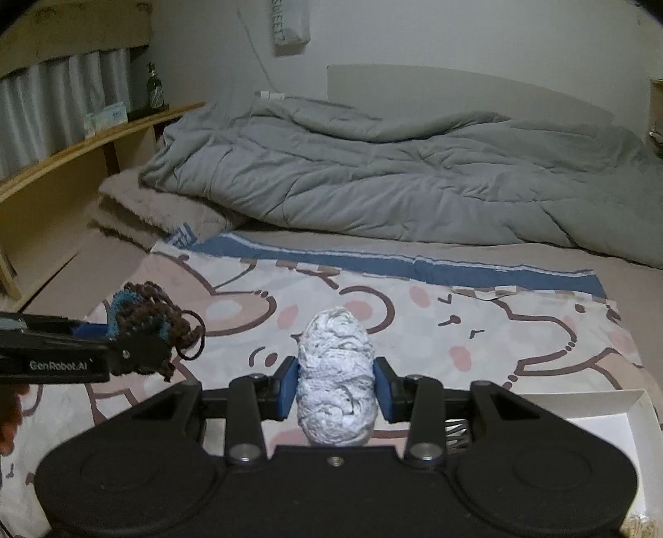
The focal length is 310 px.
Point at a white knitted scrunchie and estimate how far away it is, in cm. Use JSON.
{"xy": [337, 406], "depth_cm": 11.7}
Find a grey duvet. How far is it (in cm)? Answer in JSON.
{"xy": [477, 178], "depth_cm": 65.3}
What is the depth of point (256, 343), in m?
0.421
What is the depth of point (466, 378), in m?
0.354
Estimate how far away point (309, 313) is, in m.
0.464
